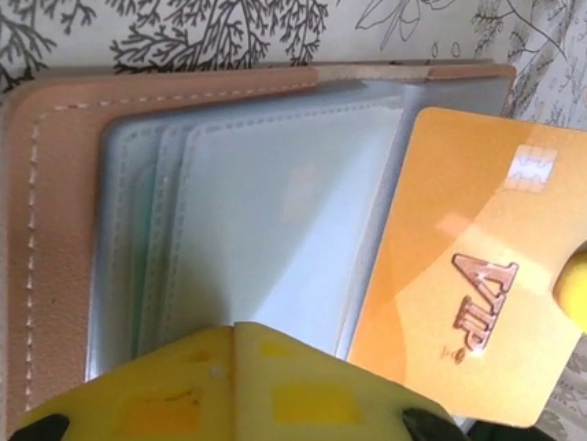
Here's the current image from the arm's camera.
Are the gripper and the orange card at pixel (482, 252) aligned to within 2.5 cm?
no
